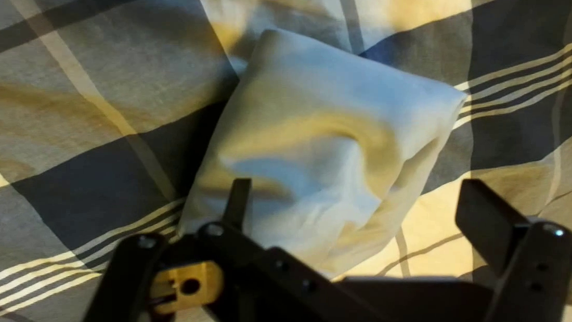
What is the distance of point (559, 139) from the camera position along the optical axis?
33.6 centimetres

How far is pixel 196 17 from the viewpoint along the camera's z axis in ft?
0.677

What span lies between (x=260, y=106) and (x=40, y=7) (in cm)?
11.9

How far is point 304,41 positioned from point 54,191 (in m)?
0.181

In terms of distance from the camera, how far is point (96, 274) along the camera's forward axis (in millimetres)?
283

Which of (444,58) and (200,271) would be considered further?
(444,58)

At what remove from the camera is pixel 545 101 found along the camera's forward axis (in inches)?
12.06

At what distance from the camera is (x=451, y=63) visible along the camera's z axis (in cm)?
26.5

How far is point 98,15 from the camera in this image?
194mm

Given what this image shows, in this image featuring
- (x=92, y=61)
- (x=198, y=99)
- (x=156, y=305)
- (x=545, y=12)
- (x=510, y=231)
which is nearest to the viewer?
(x=156, y=305)

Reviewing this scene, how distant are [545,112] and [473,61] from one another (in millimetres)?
96

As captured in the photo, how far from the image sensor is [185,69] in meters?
0.221

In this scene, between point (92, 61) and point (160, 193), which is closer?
point (92, 61)

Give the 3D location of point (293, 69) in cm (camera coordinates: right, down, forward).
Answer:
(0.4, -4.8, 20.1)

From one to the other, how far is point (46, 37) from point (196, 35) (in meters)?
0.075

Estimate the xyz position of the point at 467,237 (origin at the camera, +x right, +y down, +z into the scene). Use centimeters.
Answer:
(7.2, 3.0, 15.3)

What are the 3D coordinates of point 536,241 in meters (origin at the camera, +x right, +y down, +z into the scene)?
(0.071, 0.023, 0.110)

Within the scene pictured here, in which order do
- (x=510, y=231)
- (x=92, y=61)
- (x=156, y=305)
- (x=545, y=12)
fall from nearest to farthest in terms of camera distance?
1. (x=156, y=305)
2. (x=510, y=231)
3. (x=92, y=61)
4. (x=545, y=12)

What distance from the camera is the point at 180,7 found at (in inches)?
7.92

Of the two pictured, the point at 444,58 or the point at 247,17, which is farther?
the point at 444,58

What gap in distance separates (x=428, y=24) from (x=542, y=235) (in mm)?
170

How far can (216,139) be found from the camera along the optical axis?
21.6cm

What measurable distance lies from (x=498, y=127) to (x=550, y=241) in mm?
229
